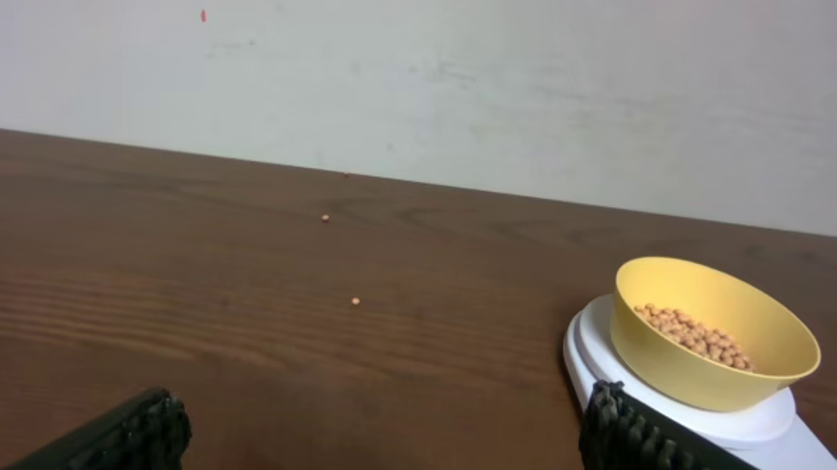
**Is the yellow bowl seen at [681, 370] on the left or right of the gripper as seen in the photo?**
right

**how far forward must the claw go to be level with the yellow bowl seen at [681, 370]
A rough figure will do.**
0.14 meters

